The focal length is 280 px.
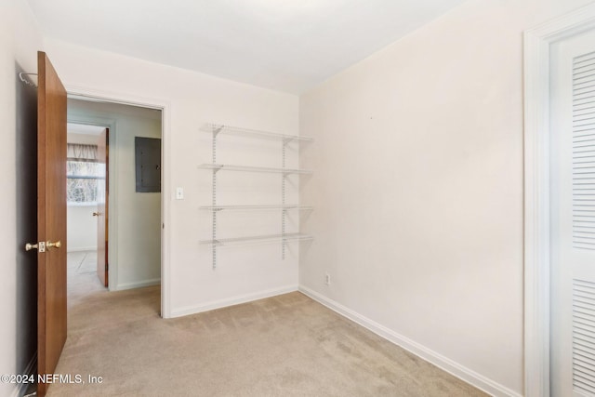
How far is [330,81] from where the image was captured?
3.09 meters

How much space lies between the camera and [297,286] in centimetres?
361

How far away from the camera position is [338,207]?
2.98 metres

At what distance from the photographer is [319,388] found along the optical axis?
182 centimetres

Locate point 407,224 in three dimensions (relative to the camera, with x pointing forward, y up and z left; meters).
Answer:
(2.28, -0.21, -0.88)

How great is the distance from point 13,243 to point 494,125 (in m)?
2.92

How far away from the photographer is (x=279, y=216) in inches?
137

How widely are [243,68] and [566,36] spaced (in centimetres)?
241

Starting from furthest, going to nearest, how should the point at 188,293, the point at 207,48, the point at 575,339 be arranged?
the point at 188,293, the point at 207,48, the point at 575,339

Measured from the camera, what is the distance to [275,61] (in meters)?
2.69

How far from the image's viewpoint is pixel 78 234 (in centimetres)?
636

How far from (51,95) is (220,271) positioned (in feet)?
6.85

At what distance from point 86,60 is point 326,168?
240cm

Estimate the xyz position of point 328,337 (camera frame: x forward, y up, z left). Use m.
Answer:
(2.46, -1.20, -0.27)

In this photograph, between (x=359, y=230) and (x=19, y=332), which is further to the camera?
(x=359, y=230)

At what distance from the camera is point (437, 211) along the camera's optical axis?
206cm

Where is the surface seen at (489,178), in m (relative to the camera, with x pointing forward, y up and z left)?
(1.75, 0.13, -1.18)

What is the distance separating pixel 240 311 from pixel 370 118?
233 centimetres

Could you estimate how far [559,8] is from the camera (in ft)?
4.82

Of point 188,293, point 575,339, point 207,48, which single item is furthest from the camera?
point 188,293

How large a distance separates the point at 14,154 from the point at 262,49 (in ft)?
6.19

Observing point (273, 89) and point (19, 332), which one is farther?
point (273, 89)
